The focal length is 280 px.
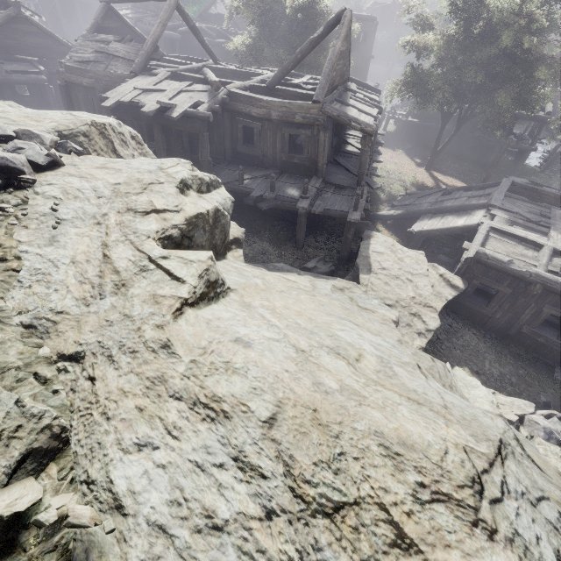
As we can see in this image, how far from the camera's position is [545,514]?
2.04m

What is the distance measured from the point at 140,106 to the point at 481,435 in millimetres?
14519

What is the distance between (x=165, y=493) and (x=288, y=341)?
151 centimetres

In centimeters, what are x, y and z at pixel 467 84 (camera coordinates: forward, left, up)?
(1998, -1333, 1396)

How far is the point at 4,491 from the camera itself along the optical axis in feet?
4.97

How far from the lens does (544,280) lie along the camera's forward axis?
9.66 meters

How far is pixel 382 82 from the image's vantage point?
60.4 metres

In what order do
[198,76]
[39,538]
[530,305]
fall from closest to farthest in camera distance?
[39,538] < [530,305] < [198,76]

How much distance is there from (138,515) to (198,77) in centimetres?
1846

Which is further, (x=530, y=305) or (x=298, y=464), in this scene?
(x=530, y=305)

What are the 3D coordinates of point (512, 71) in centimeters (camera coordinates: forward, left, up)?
(1783, -1474, 1329)

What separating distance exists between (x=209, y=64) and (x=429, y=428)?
23966 mm

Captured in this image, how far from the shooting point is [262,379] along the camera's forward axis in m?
2.21

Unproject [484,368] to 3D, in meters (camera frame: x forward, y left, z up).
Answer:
(10.20, -7.41, -3.20)

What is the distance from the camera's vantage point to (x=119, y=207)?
4.00 metres

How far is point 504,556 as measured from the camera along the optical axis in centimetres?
167

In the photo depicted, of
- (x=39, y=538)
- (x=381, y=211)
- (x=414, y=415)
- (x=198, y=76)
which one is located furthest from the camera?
(x=381, y=211)

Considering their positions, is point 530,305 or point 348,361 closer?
point 348,361

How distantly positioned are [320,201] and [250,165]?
4.51 m

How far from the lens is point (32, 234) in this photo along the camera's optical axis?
11.1 feet

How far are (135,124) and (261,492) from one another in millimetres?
18341

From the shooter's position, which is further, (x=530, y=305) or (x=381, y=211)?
(x=381, y=211)

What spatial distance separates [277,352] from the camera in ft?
8.43
